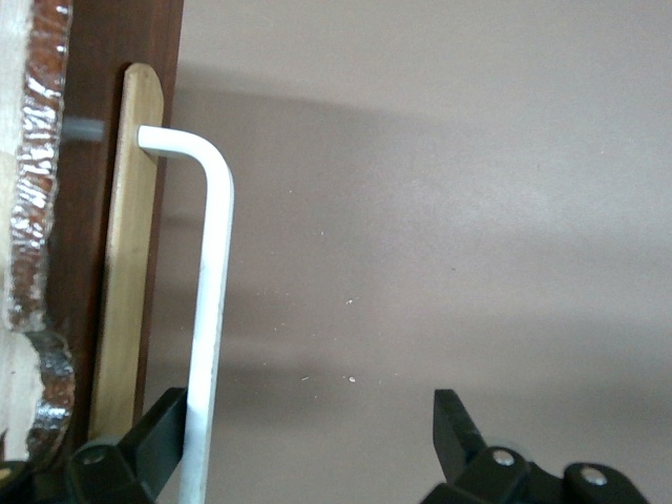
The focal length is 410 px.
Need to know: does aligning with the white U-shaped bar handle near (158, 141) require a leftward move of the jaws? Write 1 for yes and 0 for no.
1

